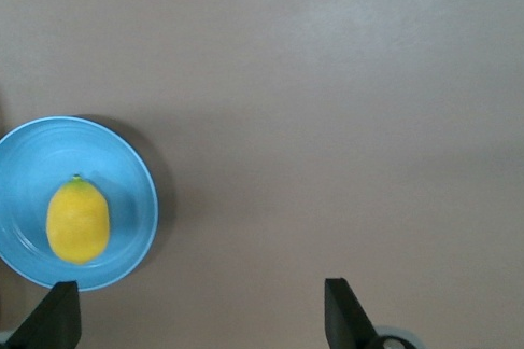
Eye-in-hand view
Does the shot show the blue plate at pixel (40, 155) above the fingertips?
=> Yes.
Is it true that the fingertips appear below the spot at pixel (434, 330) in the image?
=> No.
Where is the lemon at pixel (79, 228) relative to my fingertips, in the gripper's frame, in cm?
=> Shift 13.8 centimetres to the left, 6.5 centimetres down and 24.7 centimetres forward.
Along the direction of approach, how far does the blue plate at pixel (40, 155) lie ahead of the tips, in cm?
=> 30.1 centimetres ahead.
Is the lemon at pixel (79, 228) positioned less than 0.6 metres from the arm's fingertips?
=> yes
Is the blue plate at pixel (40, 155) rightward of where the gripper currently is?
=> no
